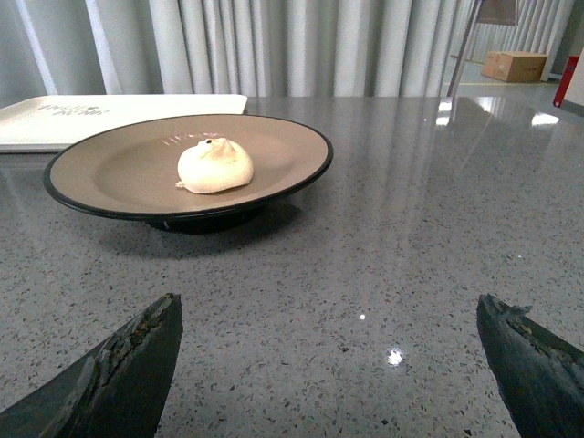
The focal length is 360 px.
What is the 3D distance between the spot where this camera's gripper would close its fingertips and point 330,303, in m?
0.119

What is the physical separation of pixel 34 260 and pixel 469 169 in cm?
41.7

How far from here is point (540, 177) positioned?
15.25 inches

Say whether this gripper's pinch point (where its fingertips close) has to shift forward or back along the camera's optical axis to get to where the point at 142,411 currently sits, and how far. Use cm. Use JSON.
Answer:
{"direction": "back", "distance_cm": 2.1}

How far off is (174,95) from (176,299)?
25.94 inches

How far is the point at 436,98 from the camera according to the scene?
0.730 metres

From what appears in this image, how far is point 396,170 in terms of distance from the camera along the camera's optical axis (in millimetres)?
399

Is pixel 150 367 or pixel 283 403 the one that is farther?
pixel 283 403

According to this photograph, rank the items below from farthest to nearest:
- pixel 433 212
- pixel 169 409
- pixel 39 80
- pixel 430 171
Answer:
pixel 39 80
pixel 430 171
pixel 433 212
pixel 169 409

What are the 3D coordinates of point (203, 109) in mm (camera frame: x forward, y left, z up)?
(604, 147, 191)

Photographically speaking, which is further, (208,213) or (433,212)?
(433,212)

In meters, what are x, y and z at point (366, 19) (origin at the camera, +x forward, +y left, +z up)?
(0.663, -0.136, 0.375)

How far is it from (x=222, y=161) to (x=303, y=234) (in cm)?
8.4

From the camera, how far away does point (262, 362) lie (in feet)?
0.585

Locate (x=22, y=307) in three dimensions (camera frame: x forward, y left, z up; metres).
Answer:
(0.210, 0.158, -0.049)

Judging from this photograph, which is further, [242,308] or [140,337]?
[242,308]

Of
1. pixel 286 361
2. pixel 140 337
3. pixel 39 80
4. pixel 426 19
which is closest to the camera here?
pixel 140 337

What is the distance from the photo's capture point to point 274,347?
187 mm

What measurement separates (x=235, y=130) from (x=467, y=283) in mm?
266

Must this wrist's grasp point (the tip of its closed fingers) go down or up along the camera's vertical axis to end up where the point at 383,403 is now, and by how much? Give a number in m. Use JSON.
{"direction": "down", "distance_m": 0.058}

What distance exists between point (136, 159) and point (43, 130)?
0.267 meters

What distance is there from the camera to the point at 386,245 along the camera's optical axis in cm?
26.9

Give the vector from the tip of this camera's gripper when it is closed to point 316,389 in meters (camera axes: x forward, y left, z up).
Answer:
(0.066, -0.003, -0.054)

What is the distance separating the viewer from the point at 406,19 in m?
0.663

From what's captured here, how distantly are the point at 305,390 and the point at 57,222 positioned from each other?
9.75 inches

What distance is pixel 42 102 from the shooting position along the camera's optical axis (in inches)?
25.29

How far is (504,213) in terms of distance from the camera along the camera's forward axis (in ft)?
1.035
